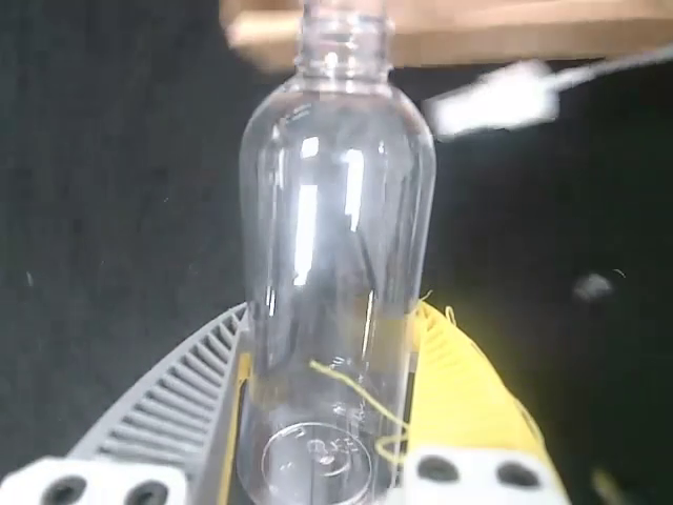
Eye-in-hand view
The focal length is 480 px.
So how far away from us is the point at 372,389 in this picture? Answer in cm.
11.1
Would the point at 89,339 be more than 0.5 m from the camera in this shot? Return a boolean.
false
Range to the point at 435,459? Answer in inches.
3.0
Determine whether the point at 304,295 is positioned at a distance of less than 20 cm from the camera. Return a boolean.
true
